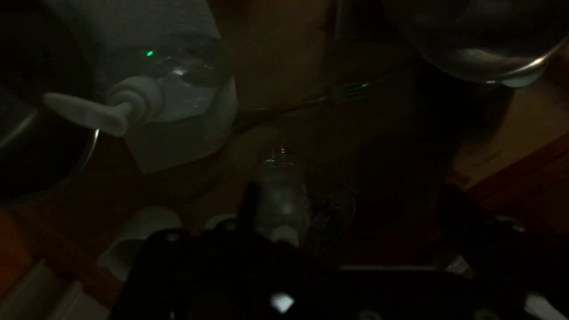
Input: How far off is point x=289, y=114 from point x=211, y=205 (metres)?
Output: ~0.19 metres
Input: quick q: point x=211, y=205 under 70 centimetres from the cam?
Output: yes
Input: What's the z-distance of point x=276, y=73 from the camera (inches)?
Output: ~17 inches
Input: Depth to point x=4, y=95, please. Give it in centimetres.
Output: ~41 centimetres
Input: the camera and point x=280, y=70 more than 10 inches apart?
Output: yes
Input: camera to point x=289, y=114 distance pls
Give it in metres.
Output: ~0.46 metres
